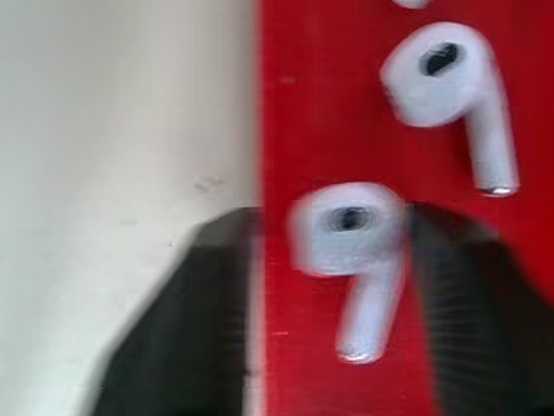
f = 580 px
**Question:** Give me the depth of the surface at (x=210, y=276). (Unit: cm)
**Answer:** 7.6 cm

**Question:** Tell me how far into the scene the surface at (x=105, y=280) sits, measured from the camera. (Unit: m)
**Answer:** 0.129 m

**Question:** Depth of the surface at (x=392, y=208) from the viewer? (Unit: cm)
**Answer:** 9.8 cm

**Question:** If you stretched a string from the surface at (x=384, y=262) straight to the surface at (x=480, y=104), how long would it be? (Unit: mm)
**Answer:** 35 mm

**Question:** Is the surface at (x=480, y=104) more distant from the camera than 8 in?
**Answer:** No

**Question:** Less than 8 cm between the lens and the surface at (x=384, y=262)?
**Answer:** No

